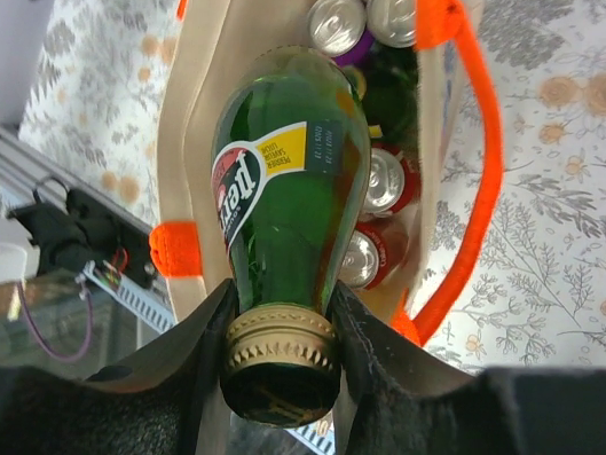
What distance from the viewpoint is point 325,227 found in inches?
5.13

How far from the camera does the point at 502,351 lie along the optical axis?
0.47m

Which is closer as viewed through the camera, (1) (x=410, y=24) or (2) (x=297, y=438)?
(1) (x=410, y=24)

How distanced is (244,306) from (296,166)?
4.3cm

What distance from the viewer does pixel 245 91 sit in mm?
152

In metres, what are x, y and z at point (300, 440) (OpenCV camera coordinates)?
(-0.003, 0.270, 0.574)

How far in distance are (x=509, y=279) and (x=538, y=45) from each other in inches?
9.03

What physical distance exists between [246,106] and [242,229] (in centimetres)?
4.4

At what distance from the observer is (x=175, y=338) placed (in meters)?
0.09

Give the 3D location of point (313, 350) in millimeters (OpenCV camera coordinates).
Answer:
(2, 27, 100)

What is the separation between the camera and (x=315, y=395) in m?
0.10

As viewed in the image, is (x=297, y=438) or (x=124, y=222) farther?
(x=124, y=222)

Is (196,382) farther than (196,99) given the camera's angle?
No

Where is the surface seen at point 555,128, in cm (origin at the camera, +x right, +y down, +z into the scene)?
(24.1, -9.4, 43.2)

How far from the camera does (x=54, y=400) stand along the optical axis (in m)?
0.03

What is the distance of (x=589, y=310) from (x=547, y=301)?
3.6 centimetres

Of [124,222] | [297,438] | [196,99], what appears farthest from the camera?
[124,222]

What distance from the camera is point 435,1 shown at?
8.81 inches

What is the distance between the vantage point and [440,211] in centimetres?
48.1

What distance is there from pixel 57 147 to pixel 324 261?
2.286ft

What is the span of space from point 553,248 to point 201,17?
0.38 m

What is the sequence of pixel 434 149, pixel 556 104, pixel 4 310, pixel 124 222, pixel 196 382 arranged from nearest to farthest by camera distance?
1. pixel 196 382
2. pixel 434 149
3. pixel 556 104
4. pixel 124 222
5. pixel 4 310

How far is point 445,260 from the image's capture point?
1.593 feet
